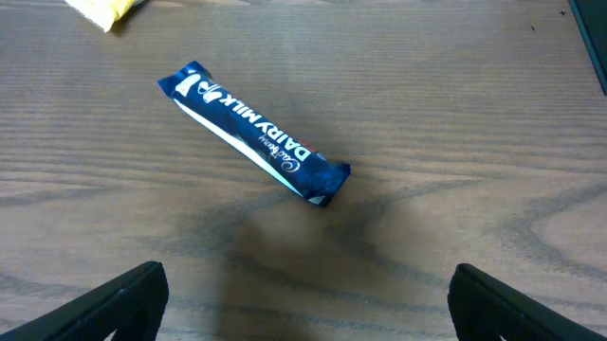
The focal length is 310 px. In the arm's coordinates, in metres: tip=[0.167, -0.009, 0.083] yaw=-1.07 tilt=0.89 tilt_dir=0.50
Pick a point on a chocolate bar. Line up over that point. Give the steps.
Chocolate bar: pixel (285, 156)
Going straight down, the gripper lands at: (303, 296)
Offset right in the picture ~ -0.012 m
Offset up in the picture ~ 0.081 m
Picture right, in the arm's axes = (cos(yaw), sin(yaw)) = (cos(-1.07), sin(-1.07)) = (0.480, -0.877)
Picture up, in the arm's axes = (-sin(yaw), cos(yaw)) = (0.877, 0.480)
Move = offset right * picture right + offset up * picture up = -0.012 * (0.480, -0.877) + 0.081 * (0.877, 0.480) = (0.065, 0.049) m
Goal = tip + move = (0.167, -0.009) + (0.065, 0.049) = (0.232, 0.040) m
Distance to move = sqrt(0.065**2 + 0.049**2) = 0.081 m
Lined up before the move (within 0.02 m)? 0.081 >= 0.02, so no
